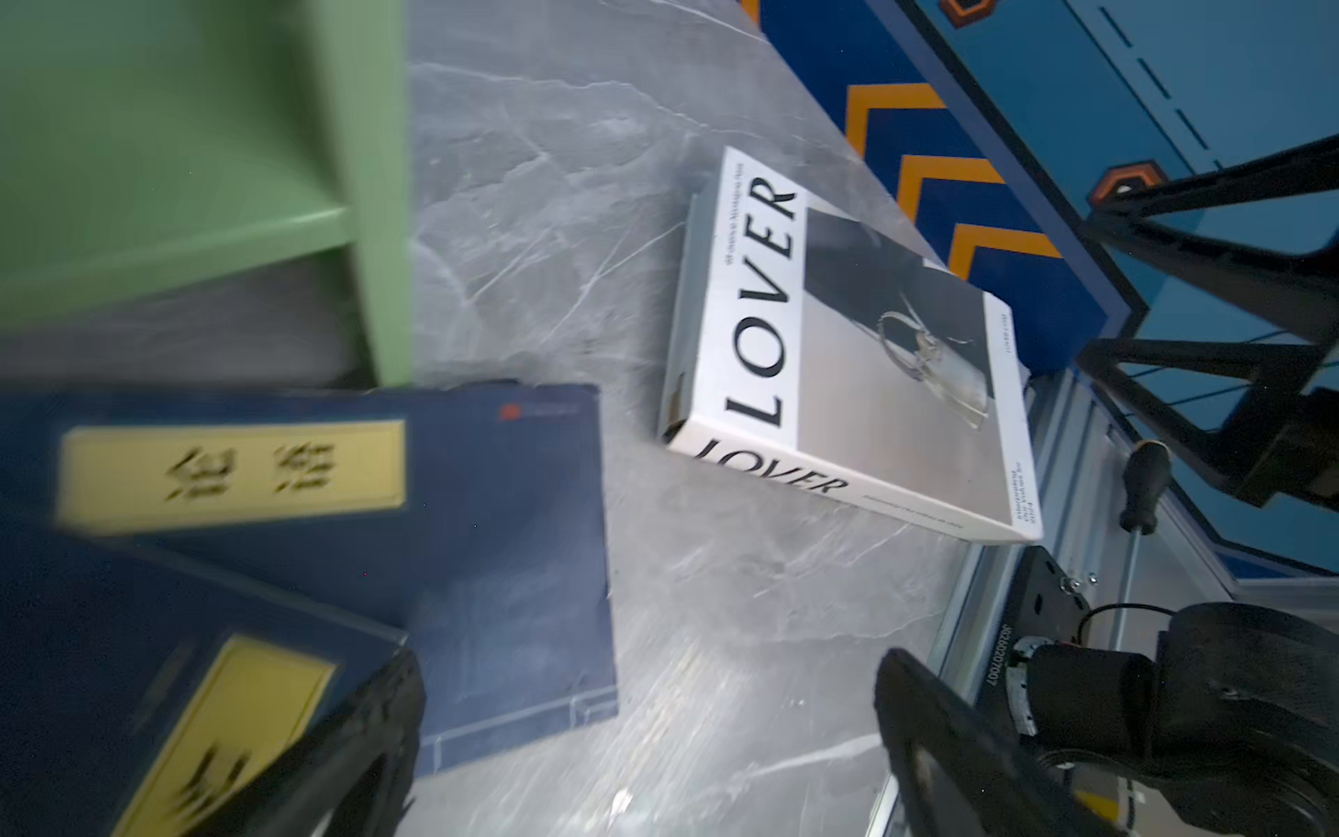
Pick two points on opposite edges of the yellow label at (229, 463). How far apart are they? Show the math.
Physical span ≈ 3.0 cm
Edges: (229, 425), (231, 521)
Span in pixels = √((231 − 229)² + (521 − 425)²) = 96 px
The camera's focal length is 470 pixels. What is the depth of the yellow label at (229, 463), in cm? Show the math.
Distance from the camera = focal length × physical span ÷ span in pixels = 470 × 3.0 ÷ 96 = 14.7 cm
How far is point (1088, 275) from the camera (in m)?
0.423
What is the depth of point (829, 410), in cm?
26.1
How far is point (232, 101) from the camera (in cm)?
9.7
